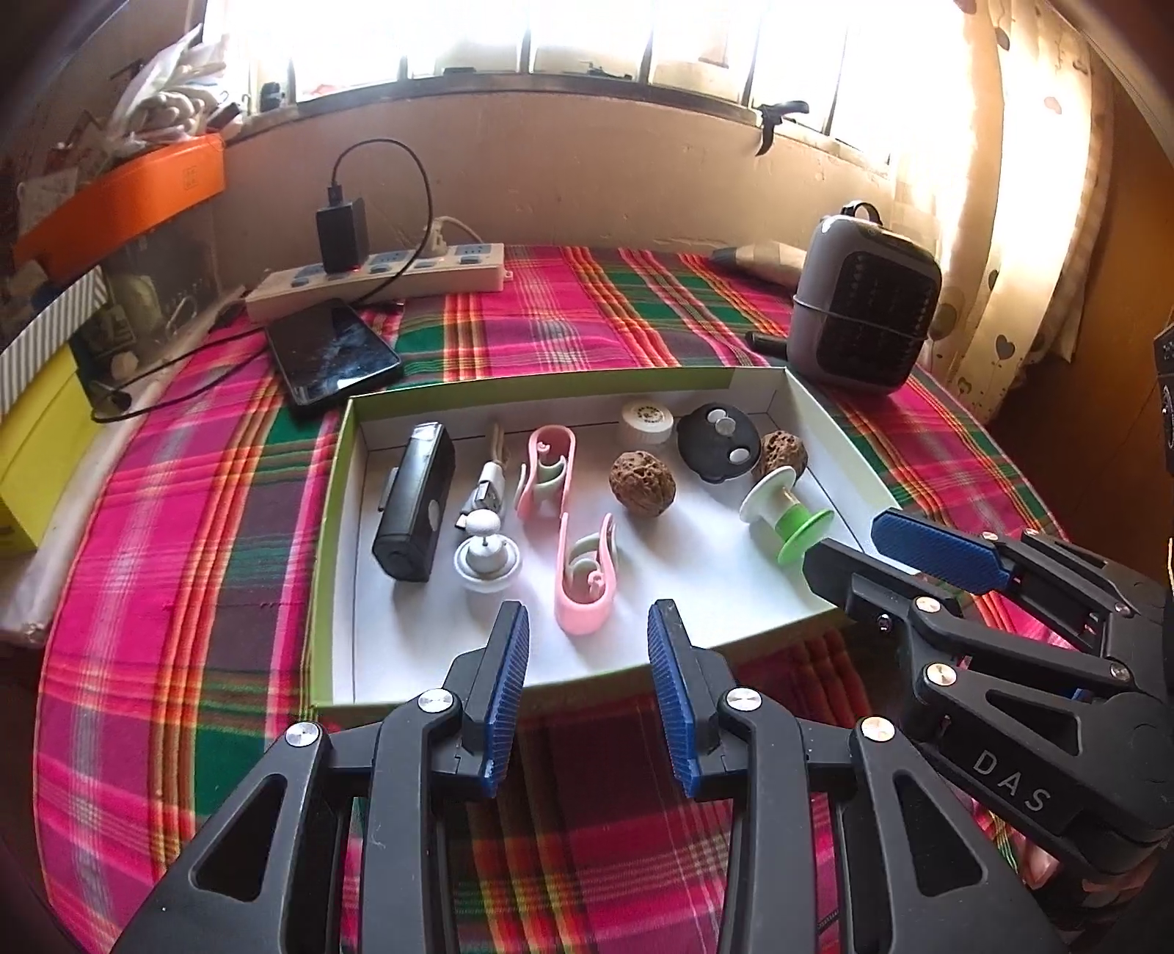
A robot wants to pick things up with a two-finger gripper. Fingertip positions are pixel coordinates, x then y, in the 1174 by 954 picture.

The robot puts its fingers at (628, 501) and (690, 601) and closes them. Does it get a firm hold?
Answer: No

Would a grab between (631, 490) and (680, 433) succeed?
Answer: No

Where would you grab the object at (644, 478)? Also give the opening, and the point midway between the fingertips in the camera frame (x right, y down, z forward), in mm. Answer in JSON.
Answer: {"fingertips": [[613, 460], [669, 546]], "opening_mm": 55, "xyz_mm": [24, 1, 203]}

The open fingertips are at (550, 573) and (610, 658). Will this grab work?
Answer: No

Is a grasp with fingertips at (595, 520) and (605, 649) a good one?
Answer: Yes

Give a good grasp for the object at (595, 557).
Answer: [[527, 575], [637, 582]]

